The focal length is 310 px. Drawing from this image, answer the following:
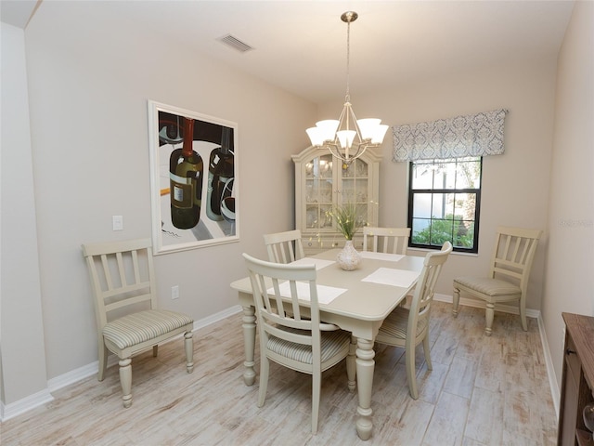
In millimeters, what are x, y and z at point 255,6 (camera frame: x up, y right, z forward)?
(1581, -303, 2295)

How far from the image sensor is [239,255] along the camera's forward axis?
11.7ft

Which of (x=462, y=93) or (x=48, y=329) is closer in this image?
(x=48, y=329)

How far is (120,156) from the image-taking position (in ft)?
8.04

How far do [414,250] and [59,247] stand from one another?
370 centimetres

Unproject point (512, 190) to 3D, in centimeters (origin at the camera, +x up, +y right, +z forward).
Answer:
(35, 237, 344)

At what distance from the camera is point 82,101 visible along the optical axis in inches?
87.9

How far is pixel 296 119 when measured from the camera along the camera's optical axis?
4.33 m

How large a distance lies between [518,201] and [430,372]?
224 centimetres

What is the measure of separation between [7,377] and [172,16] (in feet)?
8.81

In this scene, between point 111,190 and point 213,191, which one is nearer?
point 111,190

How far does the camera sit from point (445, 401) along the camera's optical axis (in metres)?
2.01

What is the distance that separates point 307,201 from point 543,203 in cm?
260

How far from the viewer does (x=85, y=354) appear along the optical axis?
7.63ft

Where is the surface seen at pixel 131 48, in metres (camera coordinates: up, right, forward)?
(1.38, -1.32, 2.49)

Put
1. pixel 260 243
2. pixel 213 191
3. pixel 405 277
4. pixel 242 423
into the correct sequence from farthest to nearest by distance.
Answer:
pixel 260 243
pixel 213 191
pixel 405 277
pixel 242 423

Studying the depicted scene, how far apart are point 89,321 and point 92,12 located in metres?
2.24

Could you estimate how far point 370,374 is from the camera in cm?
171

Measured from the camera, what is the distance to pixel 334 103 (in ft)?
14.9

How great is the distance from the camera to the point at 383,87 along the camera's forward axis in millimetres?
4031

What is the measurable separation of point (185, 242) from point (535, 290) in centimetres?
371

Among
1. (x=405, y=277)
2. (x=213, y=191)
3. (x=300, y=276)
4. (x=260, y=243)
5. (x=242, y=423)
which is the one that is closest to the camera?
(x=300, y=276)

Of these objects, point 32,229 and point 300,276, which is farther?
point 32,229
